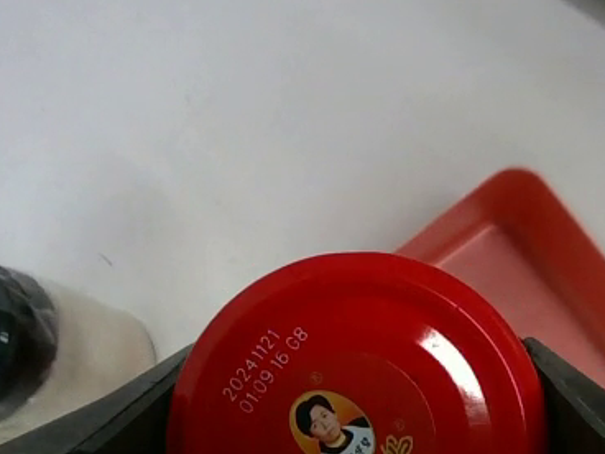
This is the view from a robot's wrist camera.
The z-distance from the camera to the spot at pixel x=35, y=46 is 0.400 metres.
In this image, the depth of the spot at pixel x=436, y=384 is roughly 0.103 metres.
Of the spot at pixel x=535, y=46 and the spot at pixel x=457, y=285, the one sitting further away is the spot at pixel x=535, y=46.
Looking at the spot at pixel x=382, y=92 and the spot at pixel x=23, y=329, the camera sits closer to the spot at pixel x=23, y=329.
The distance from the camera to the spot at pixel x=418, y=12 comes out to 0.366 metres.
